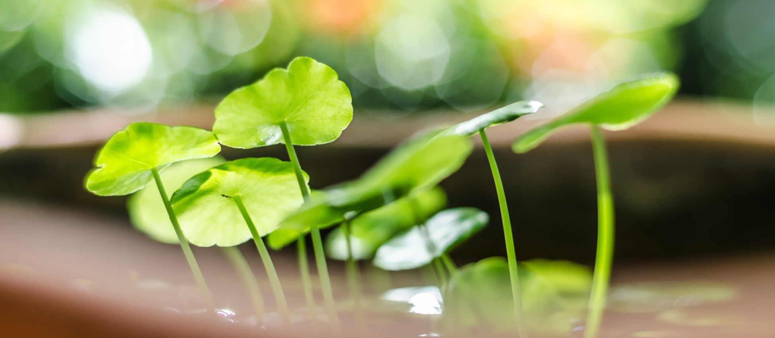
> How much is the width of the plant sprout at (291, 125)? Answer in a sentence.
Edge to edge, the plant sprout at (291, 125) spans 3.0 cm.
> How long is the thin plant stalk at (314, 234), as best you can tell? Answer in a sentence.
The physical length of the thin plant stalk at (314, 234) comes to roughly 5.4 cm.
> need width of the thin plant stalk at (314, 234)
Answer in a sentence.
For the thin plant stalk at (314, 234), the width is 0.2 cm.
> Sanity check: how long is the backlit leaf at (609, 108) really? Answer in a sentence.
End to end, the backlit leaf at (609, 108) spans about 3.9 cm.
